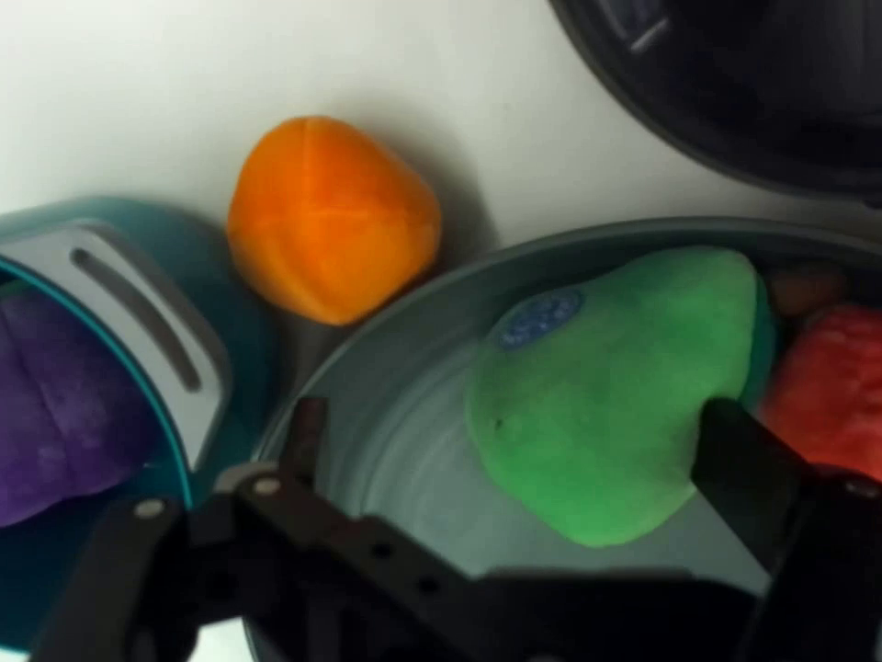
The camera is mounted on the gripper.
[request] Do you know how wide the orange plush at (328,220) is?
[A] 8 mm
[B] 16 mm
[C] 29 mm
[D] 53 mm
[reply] D
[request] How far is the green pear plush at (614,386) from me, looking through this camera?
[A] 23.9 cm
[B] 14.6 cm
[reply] B
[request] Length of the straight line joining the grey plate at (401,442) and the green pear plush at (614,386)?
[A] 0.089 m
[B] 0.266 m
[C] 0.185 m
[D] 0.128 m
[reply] A
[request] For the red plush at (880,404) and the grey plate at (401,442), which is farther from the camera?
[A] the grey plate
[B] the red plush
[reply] A
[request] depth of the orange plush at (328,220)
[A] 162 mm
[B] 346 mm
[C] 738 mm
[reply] A
